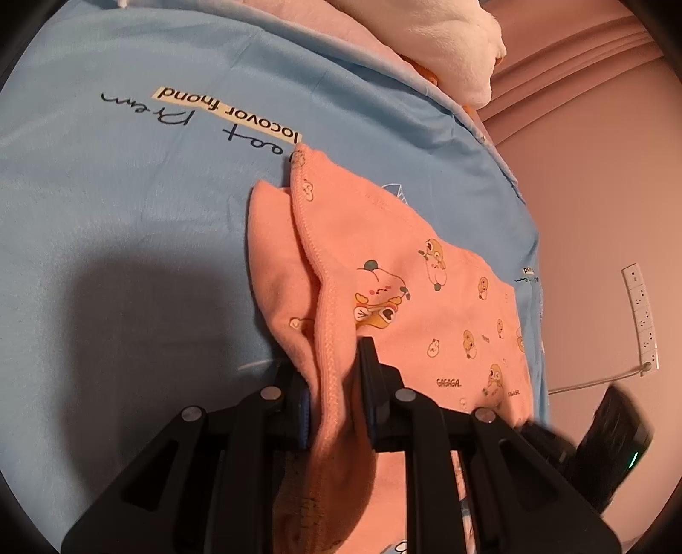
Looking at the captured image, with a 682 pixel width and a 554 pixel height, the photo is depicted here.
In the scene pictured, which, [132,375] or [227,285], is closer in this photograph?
[132,375]

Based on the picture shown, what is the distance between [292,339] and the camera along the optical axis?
9.6 cm

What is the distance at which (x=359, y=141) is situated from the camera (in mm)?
206

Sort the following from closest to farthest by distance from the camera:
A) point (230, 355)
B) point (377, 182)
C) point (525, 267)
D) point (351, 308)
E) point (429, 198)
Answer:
point (230, 355) → point (351, 308) → point (377, 182) → point (429, 198) → point (525, 267)

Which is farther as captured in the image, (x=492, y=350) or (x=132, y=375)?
(x=492, y=350)

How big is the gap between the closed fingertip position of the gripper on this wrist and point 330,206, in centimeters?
7.7

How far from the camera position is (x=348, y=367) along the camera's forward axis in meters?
0.096

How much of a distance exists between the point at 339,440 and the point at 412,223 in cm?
17.0

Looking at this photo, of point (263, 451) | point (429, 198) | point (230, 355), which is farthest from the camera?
point (429, 198)

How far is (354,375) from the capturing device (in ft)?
0.319

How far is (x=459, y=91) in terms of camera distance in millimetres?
310

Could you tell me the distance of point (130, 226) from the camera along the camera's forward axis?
0.251 feet

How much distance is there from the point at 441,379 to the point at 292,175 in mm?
160

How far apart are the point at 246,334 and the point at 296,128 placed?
143mm

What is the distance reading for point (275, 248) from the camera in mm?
112

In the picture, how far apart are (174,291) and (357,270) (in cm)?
9.3

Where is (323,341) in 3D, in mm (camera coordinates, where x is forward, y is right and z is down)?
(94, -7, 23)

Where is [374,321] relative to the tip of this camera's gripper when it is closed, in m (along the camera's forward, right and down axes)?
(0.005, 0.017, -0.012)

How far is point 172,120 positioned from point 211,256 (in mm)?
83

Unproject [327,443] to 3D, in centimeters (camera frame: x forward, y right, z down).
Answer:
(7.5, -0.5, 5.6)

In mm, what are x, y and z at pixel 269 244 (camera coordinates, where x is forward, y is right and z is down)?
(111, -31, -15)

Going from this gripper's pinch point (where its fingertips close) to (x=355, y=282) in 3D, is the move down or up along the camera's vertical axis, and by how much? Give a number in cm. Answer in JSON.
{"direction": "up", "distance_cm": 3.2}

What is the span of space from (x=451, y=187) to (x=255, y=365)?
1.021 feet

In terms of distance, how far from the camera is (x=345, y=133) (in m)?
0.197

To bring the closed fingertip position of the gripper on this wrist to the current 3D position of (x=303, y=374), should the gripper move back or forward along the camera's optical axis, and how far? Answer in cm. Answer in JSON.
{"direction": "back", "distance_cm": 4.2}

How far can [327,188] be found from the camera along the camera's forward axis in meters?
0.150

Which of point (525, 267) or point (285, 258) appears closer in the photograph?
point (285, 258)
